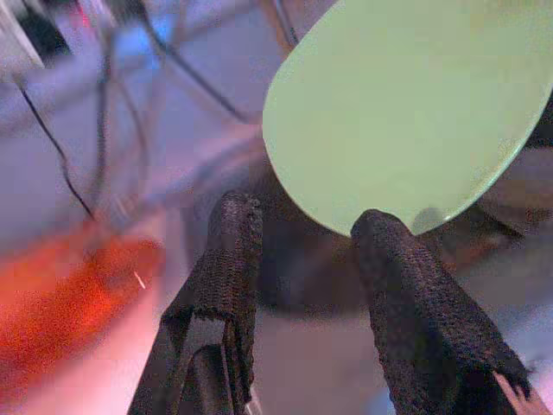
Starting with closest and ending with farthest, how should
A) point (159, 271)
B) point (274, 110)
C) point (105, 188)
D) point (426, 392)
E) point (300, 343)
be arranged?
point (426, 392) → point (300, 343) → point (274, 110) → point (159, 271) → point (105, 188)

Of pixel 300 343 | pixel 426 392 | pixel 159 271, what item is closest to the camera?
pixel 426 392

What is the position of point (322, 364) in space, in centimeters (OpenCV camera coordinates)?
(2.3, 7.7, 17.5)

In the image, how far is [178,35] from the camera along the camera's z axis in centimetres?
47.0

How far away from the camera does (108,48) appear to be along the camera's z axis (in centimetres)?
44.6

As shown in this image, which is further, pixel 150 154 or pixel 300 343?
pixel 150 154

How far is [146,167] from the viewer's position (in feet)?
1.71

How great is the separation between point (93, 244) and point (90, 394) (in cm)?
17.3

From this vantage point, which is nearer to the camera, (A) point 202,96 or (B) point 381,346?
(B) point 381,346

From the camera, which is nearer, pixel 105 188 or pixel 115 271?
pixel 115 271

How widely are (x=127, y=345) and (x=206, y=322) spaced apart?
249 millimetres

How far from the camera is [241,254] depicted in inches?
2.95

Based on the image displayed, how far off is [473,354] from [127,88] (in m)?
0.51

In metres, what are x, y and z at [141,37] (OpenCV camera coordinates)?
(-0.181, -0.230, 0.455)

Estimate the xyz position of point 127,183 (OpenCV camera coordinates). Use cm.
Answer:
(-22.5, -4.1, 52.0)

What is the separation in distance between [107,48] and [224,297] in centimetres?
49.2

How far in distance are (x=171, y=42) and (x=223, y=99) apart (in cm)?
10.4

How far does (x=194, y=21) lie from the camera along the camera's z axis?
0.47 metres

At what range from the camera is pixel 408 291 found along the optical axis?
2.63 inches

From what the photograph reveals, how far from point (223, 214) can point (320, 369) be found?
4.73 inches

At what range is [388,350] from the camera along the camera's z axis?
2.91 inches

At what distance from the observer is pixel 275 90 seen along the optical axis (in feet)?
0.99

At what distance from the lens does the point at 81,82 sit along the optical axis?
0.45 meters
